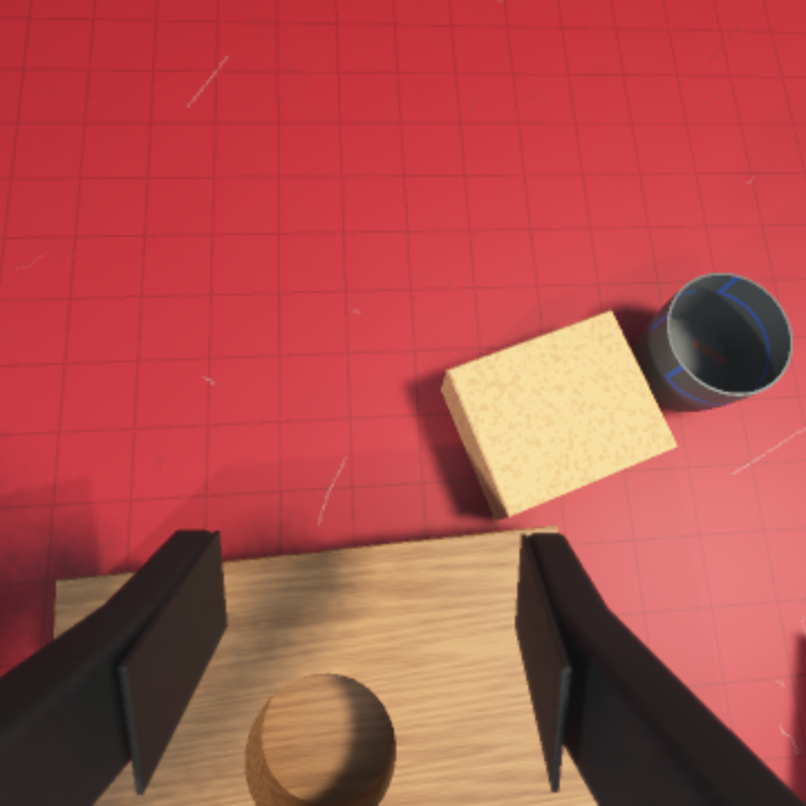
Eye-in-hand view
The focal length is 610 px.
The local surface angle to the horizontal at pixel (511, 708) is 0 deg.
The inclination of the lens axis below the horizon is 76 deg.
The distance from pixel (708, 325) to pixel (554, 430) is 4 inches.
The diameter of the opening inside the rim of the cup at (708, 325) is 2 inches.
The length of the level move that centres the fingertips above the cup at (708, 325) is 6 inches.
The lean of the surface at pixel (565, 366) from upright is 90 deg.
